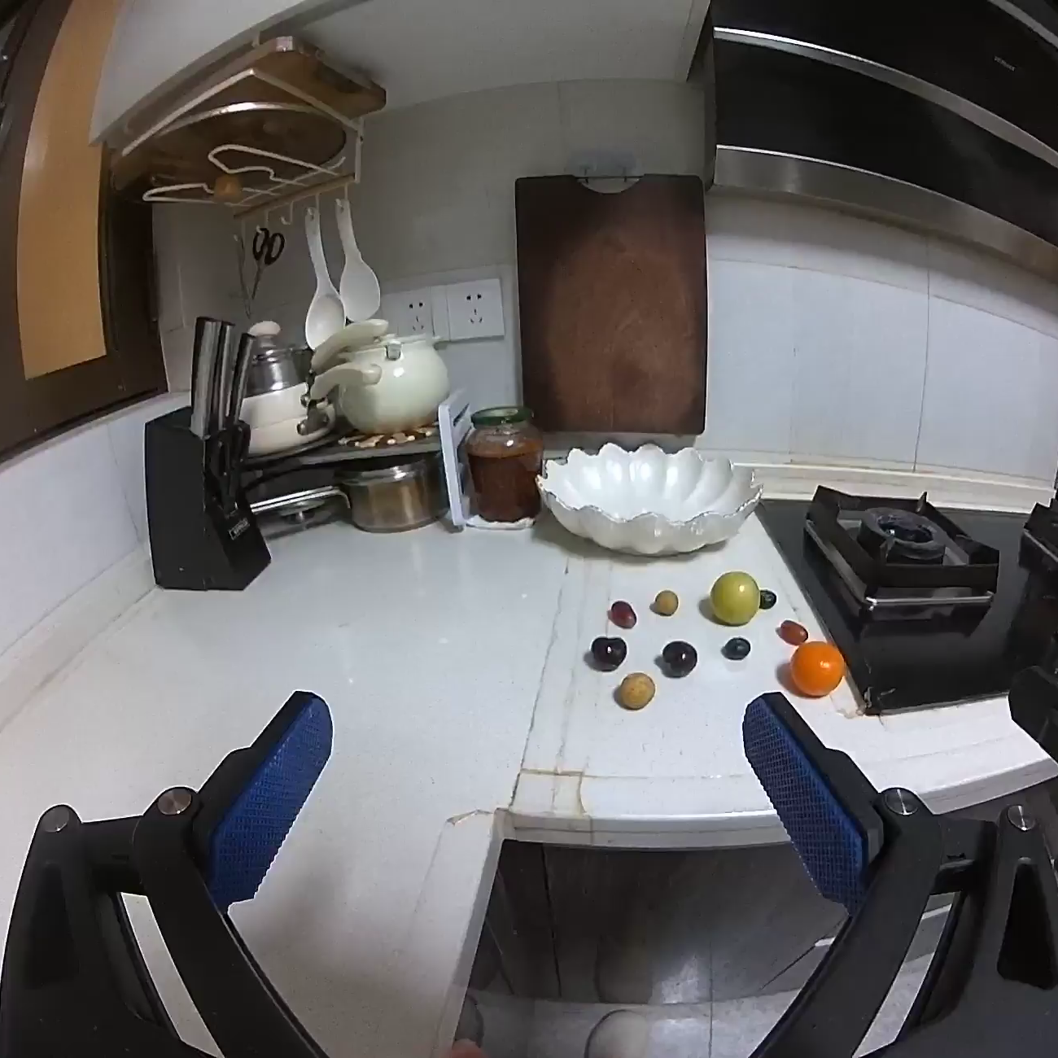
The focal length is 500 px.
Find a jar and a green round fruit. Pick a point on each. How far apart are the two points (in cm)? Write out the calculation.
Jar: at (504, 446), depth: about 62.2 cm
Green round fruit: at (735, 596), depth: about 42.1 cm
Difference in the image plane: about 27.9 cm
Depth difference = 62.2 - 42.1 = 20.1 cm
Distance = sqrt(difference in the image plane^2 + depth difference^2) = sqrt(27.9^2 + 20.1^2) = 34.4 cm
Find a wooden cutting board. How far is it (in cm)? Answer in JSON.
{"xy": [613, 269], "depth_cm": 61.1}
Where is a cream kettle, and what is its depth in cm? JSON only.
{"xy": [391, 383], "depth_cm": 60.1}
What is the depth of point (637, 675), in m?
0.359
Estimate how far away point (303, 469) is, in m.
0.764
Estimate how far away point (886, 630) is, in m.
0.390
